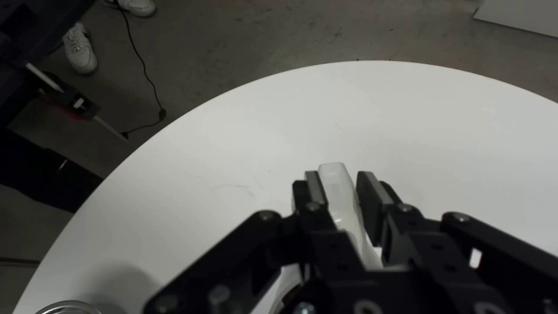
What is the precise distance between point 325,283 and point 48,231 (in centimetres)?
144.9

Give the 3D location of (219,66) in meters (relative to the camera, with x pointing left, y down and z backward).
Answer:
(0.255, -0.394, -1.395)

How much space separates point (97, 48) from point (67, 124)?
388 mm

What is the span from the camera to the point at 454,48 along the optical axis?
4.557 feet

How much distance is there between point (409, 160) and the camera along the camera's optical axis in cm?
43.0

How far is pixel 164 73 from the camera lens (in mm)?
1397

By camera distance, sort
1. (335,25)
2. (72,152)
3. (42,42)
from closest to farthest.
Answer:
1. (42,42)
2. (72,152)
3. (335,25)

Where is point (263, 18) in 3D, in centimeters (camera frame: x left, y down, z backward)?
(6.9, -64.1, -147.9)

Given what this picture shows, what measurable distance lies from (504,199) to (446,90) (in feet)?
0.550

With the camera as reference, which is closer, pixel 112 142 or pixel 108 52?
pixel 112 142

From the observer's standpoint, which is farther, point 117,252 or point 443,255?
point 117,252

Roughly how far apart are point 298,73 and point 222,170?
0.611 feet

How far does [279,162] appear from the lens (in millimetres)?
433

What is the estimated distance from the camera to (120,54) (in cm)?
146.5

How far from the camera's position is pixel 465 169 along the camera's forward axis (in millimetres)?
424

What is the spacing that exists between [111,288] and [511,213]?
49.8 centimetres

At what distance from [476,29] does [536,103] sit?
3.935 ft

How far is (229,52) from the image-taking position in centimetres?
141.9

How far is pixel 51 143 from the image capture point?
4.436ft

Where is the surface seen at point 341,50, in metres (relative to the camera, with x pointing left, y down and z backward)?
(-0.274, -0.466, -1.399)

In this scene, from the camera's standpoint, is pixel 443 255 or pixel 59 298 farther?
pixel 59 298

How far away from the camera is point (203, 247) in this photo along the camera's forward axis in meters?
0.395

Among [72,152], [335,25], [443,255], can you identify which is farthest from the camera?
[335,25]
